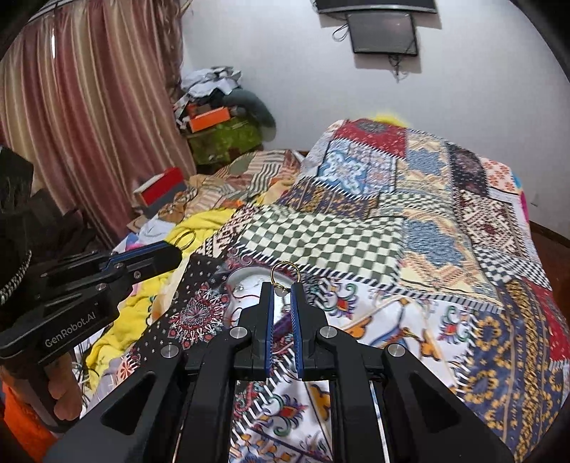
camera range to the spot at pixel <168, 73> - 139.8 centimeters
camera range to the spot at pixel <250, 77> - 139.4 centimeters
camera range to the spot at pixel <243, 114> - 142.9 centimeters
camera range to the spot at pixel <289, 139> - 164.8 centimeters
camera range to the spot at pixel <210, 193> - 85.3 centimeters
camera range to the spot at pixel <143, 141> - 140.1 centimeters
